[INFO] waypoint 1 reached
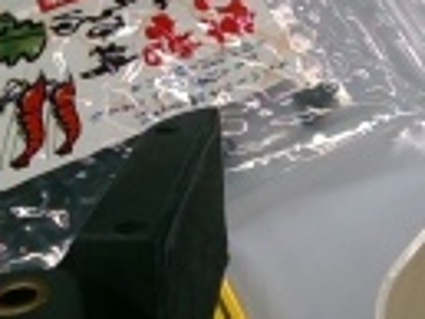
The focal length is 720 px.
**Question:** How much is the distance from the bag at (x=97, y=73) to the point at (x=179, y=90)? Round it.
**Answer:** 3 cm.

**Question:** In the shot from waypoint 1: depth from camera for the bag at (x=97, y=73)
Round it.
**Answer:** 29 cm.

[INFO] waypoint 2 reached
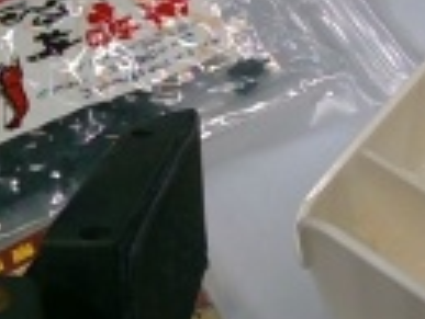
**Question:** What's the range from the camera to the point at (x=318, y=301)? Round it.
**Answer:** 25 cm.

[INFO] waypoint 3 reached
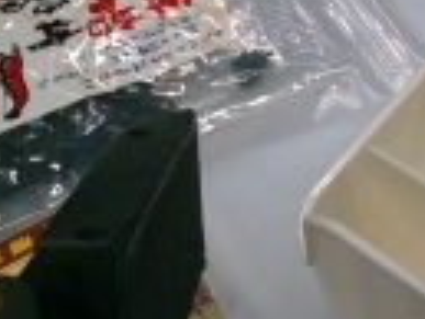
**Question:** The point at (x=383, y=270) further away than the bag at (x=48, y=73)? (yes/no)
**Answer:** No.

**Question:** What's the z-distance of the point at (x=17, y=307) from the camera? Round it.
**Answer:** 7 cm.

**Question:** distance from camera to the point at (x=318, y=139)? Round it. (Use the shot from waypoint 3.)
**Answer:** 29 cm.

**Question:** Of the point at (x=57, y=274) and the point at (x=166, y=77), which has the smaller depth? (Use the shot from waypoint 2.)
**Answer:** The point at (x=57, y=274).

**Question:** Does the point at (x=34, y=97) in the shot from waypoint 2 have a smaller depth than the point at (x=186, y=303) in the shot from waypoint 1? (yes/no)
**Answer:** No.

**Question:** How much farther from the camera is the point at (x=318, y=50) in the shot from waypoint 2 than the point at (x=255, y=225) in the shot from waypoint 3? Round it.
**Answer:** 5 cm.

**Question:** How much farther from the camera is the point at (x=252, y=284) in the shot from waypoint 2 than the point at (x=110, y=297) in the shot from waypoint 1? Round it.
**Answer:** 19 cm.

